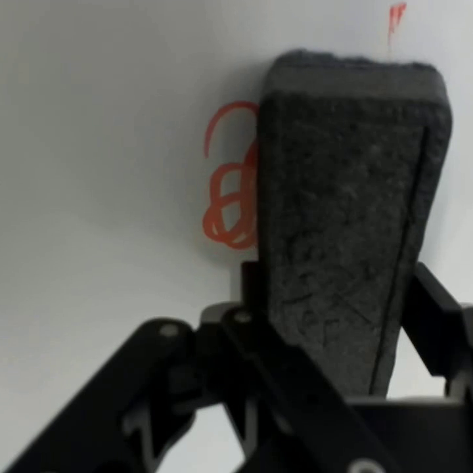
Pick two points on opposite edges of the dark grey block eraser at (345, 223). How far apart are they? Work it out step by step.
Actual span ≈ 4.8 cm
Endpoints: (257, 208), (423, 237)
Span in the image = √((423 - 257)² + (237 - 208)²) = 169 px
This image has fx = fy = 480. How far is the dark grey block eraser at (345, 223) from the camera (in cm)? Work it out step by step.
Distance = focal length · actual span / span in the image = 480 · 4.8 / 169 = 13.6 cm
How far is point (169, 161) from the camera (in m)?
0.159
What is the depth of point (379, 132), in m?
0.125
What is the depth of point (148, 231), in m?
0.172
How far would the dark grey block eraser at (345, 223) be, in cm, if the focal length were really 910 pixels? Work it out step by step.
Distance = focal length · actual span / span in the image = 910 · 4.8 / 169 = 25.8 cm
